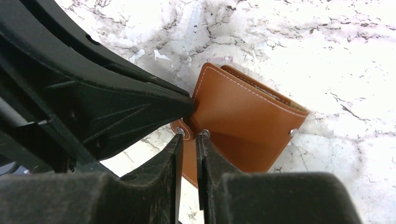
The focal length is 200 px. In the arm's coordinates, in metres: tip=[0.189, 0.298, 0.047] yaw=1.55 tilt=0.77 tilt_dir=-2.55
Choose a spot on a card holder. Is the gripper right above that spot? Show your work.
Card holder: pixel (243, 121)
Spot straight below the gripper: (202, 130)
Gap right in the image ≈ 0.034 m
Gap up in the image ≈ 0.013 m
Image right, in the arm's axes = (cos(yaw), sin(yaw)) = (cos(1.55), sin(1.55)) = (0.021, 1.000)
Image up, in the arm's axes = (-sin(yaw), cos(yaw)) = (-1.000, 0.021)
Move = gap right × image right + gap up × image up = 0.034 × (0.021, 1.000) + 0.013 × (-1.000, 0.021) = (-0.012, 0.034) m
New position = tip + move = (0.189, 0.298) + (-0.012, 0.034) = (0.177, 0.332) m
Distance to move = √((-0.012)² + 0.034²) = 0.036 m
Lined up (within 0.02 m)? 0.036 ≥ 0.02, so no
